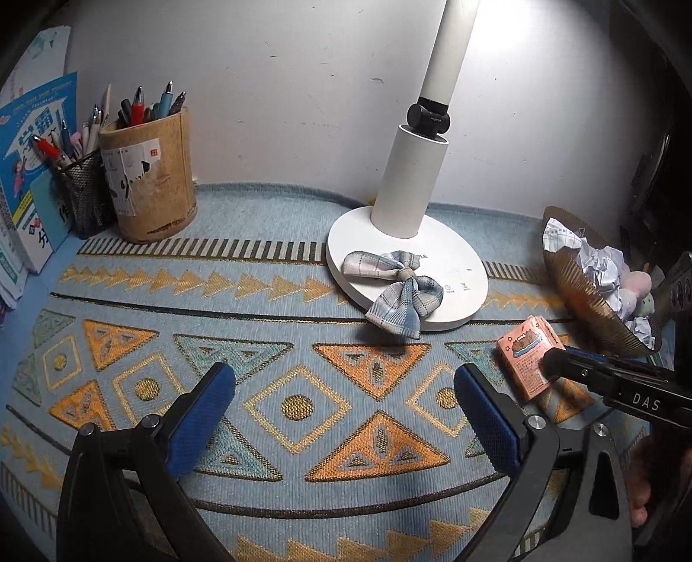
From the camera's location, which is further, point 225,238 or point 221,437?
point 225,238

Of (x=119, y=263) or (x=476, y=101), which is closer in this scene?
(x=119, y=263)

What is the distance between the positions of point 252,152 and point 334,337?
217 mm

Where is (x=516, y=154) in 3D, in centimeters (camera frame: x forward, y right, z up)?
(25.6, 22.2, 17.1)

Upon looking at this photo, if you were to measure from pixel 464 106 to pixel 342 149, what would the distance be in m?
0.15

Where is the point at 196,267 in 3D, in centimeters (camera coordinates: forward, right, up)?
(20.3, -12.5, 1.8)

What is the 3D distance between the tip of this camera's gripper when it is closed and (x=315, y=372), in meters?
0.04

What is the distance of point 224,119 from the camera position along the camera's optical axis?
0.22 m

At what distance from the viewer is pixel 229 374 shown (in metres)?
0.10

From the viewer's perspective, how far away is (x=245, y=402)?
14.0cm

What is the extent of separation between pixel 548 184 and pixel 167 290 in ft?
1.58

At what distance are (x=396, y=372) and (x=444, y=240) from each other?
0.16 meters

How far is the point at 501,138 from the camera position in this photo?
0.24m

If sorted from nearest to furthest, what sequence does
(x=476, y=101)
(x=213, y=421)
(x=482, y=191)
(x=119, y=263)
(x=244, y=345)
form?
(x=213, y=421) < (x=244, y=345) < (x=119, y=263) < (x=476, y=101) < (x=482, y=191)

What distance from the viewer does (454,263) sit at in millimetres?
236

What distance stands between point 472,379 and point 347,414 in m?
0.08

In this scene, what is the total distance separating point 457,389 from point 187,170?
0.916ft

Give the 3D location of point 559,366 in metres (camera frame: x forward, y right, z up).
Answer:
(0.136, 0.153, -0.055)

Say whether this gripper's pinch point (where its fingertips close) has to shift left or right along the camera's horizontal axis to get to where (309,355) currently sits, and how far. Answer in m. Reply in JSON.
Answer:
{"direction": "left", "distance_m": 0.022}

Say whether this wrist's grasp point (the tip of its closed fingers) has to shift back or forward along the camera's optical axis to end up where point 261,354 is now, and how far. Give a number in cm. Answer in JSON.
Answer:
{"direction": "forward", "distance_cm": 3.3}

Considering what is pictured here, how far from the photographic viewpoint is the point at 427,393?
162 millimetres

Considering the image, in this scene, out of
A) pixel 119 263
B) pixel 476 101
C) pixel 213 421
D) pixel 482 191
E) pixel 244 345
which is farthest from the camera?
pixel 482 191

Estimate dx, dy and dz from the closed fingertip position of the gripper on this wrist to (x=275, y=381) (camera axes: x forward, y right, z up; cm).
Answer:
(2.2, -4.1, -2.2)

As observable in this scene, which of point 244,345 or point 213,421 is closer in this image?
point 213,421

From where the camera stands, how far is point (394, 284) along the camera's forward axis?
0.19m

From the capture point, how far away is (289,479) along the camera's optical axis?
0.373ft

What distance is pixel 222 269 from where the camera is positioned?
0.21 metres
